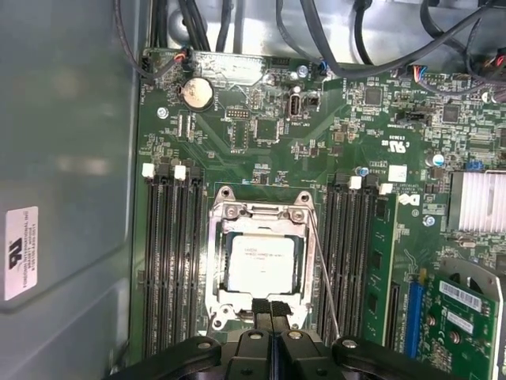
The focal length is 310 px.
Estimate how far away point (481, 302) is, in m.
0.169
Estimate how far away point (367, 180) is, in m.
0.208
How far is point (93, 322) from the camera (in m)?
0.176
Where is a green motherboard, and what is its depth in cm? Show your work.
Position in the image: (245, 132)
Endpoints: (135, 207), (448, 207)
Size in pixels = 448 - 135 = 313 px
Actual size: about 22.8 cm
Depth = focal length * actual size / size in pixels = 310 * 22.8 / 313 = 22.6 cm
